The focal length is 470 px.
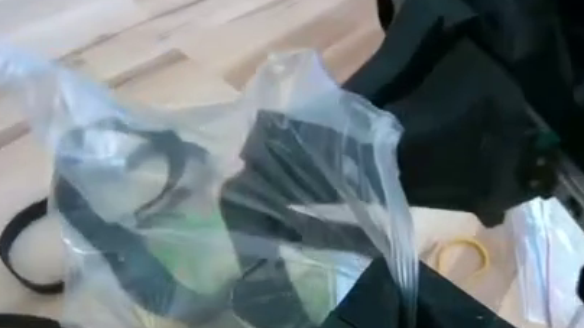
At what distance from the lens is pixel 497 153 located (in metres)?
0.13

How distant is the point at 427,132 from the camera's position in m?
0.14

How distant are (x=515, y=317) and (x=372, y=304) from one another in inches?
11.78

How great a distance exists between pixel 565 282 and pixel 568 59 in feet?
0.94

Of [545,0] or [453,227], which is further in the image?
[453,227]

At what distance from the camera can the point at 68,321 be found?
10.74 inches

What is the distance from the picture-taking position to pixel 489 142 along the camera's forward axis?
0.431ft

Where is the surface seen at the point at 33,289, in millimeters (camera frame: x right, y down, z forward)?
(-149, 74, 283)

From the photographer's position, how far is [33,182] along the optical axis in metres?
0.33

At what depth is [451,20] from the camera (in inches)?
5.62

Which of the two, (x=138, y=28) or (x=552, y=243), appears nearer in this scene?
(x=552, y=243)

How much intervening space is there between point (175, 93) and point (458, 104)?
12.26 inches

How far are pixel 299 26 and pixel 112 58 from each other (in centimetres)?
18.5

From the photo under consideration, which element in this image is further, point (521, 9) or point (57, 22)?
point (57, 22)

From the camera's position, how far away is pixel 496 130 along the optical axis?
0.421 ft

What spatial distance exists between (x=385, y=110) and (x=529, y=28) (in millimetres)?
47

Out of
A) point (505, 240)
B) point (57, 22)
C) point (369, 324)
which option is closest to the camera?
point (369, 324)

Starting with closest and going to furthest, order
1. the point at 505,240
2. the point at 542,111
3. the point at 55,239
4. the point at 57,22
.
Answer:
the point at 542,111
the point at 55,239
the point at 505,240
the point at 57,22

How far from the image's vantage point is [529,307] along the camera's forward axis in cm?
32.6

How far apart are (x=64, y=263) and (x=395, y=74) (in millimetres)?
244

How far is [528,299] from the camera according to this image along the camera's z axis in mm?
329

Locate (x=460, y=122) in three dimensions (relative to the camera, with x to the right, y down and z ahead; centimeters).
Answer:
(4.9, -1.2, 13.2)

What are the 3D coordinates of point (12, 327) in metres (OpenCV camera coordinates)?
(-0.154, 0.091, 0.269)
